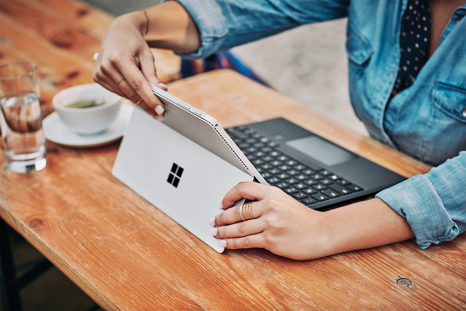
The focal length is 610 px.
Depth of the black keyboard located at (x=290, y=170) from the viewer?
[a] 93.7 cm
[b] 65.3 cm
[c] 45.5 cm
a
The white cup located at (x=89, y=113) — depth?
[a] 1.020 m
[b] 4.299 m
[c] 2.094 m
a
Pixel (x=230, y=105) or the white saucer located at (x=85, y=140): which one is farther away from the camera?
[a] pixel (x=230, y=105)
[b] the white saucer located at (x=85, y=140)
a
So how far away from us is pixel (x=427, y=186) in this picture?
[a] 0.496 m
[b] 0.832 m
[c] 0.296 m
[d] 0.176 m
b
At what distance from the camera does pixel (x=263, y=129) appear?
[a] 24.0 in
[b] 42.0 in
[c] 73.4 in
b
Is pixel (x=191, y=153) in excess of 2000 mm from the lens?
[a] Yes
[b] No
b
